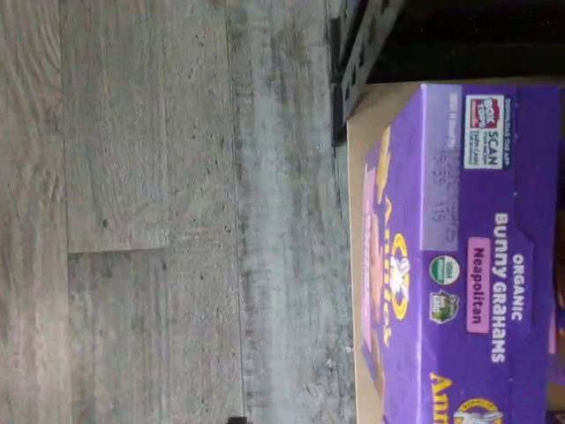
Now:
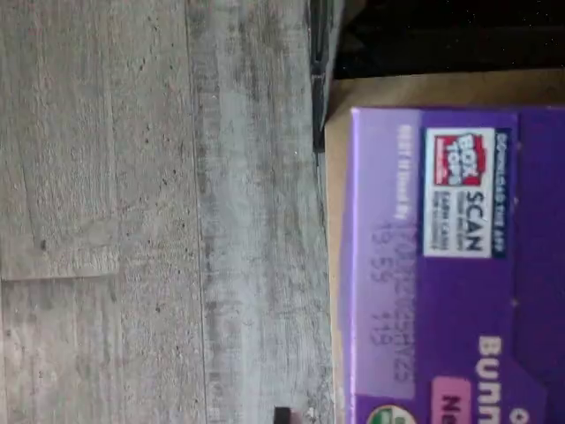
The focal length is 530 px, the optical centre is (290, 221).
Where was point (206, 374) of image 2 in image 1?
[241, 331]
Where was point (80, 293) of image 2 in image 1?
[136, 263]
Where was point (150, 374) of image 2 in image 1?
[195, 331]
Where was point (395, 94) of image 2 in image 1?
[403, 95]
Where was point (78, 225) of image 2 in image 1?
[135, 207]
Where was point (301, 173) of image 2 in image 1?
[321, 163]
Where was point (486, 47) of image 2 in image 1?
[474, 58]
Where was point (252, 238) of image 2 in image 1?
[281, 217]
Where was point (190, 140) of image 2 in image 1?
[229, 136]
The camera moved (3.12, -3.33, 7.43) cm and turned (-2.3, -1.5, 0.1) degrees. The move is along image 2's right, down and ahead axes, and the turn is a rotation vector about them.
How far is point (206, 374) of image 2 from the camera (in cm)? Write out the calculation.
Match in image 1: (241, 331)
Lens distortion: small
Without the rotation = (241, 331) rotated by (2.3, 1.5, -0.1) degrees = (255, 309)
Disparity in y = 309 − 374 = -65 px
Pixels from centre = 309 − 221 = 88 px
Depth = (focal length × move down − pixels from centre × move ahead) ÷ disparity = (530 × (-3.33) − 88 × 7.43) ÷ (-65) = (-1764.9 − 653.84) ÷ (-65) = -2418.74 ÷ (-65) = 37.2 cm
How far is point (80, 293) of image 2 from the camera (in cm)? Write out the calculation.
Match in image 1: (136, 263)
Lens distortion: small
Without the rotation = (136, 263) rotated by (2.3, 1.5, -0.1) degrees = (151, 242)
Disparity in x = 151 − 80 = 71 px
Pixels from centre = 151 − 290 = -139 px
Depth = (focal length × move right − pixels from centre × move ahead) ÷ disparity = (530 × 3.12 − (-139) × 7.43) ÷ 71 = (1653.6 − (-1032.77)) ÷ 71 = 2686.37 ÷ 71 = 37.8 cm
